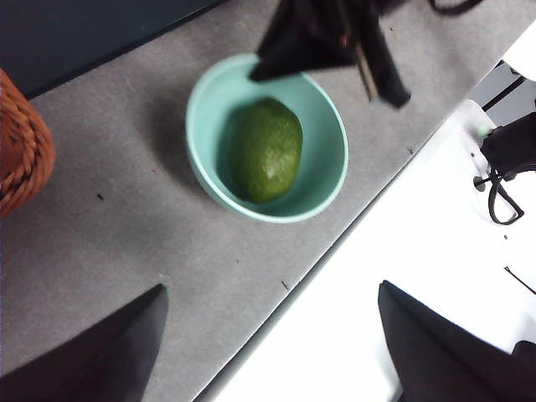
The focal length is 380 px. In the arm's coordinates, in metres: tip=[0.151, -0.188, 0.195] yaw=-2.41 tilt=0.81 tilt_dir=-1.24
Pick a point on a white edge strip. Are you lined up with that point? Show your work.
White edge strip: pixel (335, 336)
Where the gripper would land, going straight down: (183, 325)
Offset right in the image ≈ 0.131 m
Offset up in the image ≈ -0.006 m
Image right, in the arm's axes = (cos(yaw), sin(yaw)) = (cos(-2.41), sin(-2.41)) = (-0.744, -0.668)
Image up, in the arm's axes = (-sin(yaw), cos(yaw)) = (0.668, -0.744)
Move = offset right × image right + offset up × image up = 0.131 × (-0.744, -0.668) + (-0.006) × (0.668, -0.744) = (-0.101, -0.083) m
New position = tip + move = (0.151, -0.188) + (-0.101, -0.083) = (0.050, -0.271) m
Length of the move = √((-0.101)² + (-0.083)²) = 0.131 m
Lined up (within 0.02 m)? 0.131 ≥ 0.02, so no
